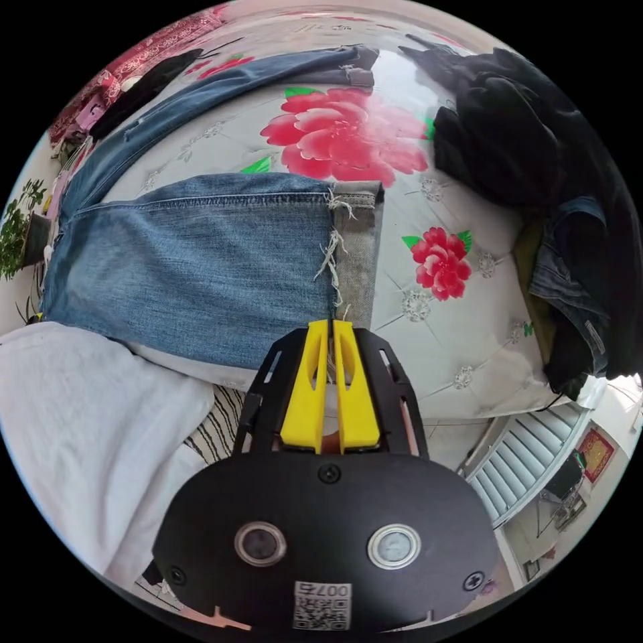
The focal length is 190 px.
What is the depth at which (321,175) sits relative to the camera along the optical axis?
0.197 m

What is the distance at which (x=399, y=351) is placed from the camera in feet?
0.768

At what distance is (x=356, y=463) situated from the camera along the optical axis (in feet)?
0.153

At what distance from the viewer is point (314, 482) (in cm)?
4.2
